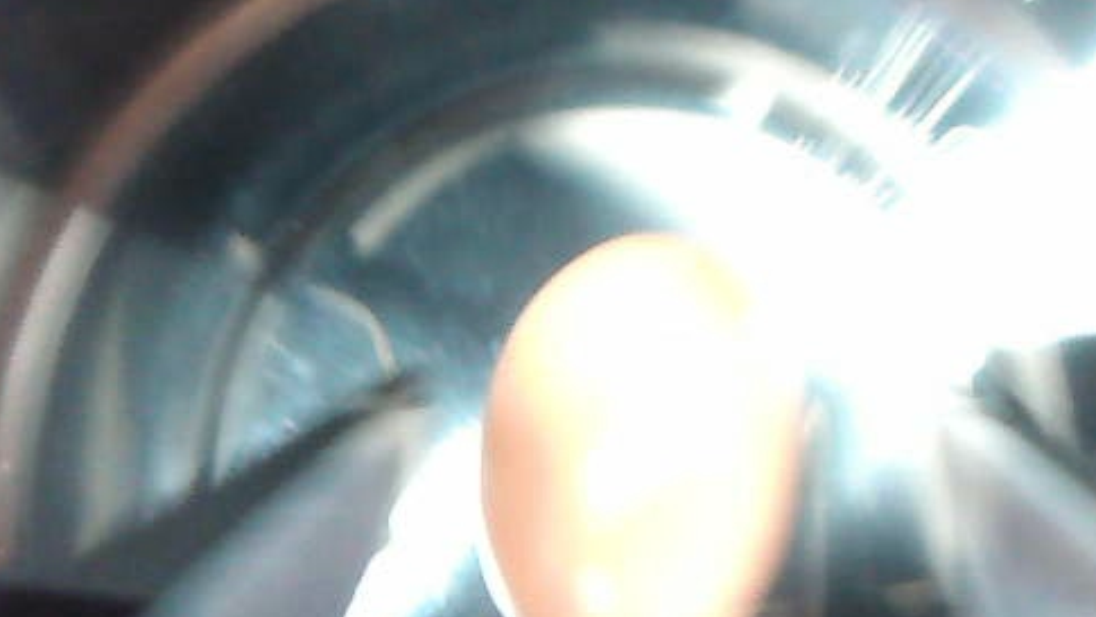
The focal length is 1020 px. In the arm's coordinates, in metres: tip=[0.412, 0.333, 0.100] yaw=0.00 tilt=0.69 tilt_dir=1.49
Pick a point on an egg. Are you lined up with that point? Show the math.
Egg: at (642, 480)
Going straight down, the gripper lands at: (665, 408)
Offset right in the picture ≈ -0.003 m
Offset up in the picture ≈ -0.011 m
Picture right, in the arm's axes = (cos(yaw), sin(yaw)) = (cos(0.00), sin(0.00)) = (1.000, 0.000)
Picture up, in the arm's axes = (-sin(yaw), cos(yaw)) = (0.000, 1.000)
Move = offset right × picture right + offset up × picture up = -0.003 × (1.000, 0.000) + (-0.011) × (0.000, 1.000) = (-0.003, -0.011) m
Goal = tip + move = (0.412, 0.333) + (-0.003, -0.011) = (0.409, 0.322) m
Distance to move = √((-0.003)² + (-0.011)²) = 0.011 m
Lined up (within 0.02 m)? 0.011 < 0.02, so yes
